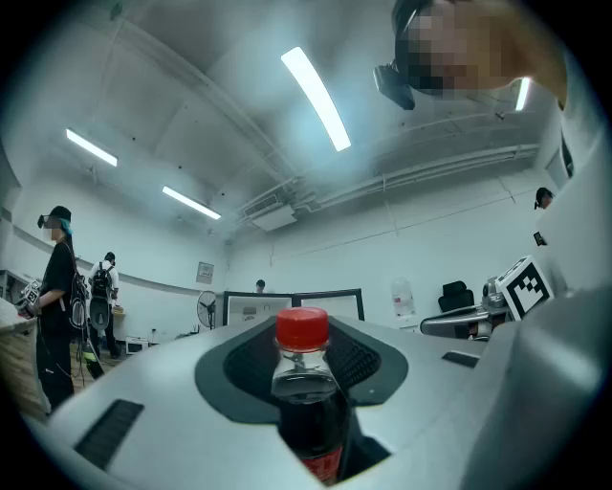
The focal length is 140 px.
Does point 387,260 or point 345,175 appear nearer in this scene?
point 387,260

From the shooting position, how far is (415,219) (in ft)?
6.922

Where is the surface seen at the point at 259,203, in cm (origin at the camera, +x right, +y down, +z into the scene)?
(-89.2, -81.7, 272.0)

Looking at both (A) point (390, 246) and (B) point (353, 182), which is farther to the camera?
(B) point (353, 182)

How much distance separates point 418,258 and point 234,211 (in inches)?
139.79

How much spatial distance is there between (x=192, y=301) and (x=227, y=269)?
4.675ft

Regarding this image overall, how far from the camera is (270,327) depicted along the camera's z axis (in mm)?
81

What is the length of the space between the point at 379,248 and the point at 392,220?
0.572 m

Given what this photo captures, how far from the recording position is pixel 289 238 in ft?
11.014

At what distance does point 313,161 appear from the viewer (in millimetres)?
2469

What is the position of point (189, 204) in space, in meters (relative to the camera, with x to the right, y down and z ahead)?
(-2.143, -0.754, 2.221)

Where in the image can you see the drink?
(308,403)

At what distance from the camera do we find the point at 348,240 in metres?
2.627

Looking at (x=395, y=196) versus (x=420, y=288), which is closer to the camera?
(x=420, y=288)

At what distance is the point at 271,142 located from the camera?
1973 millimetres

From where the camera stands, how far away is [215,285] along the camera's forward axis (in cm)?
373.8

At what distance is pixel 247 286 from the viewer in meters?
3.527

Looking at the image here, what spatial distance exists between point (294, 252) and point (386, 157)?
8.833ft
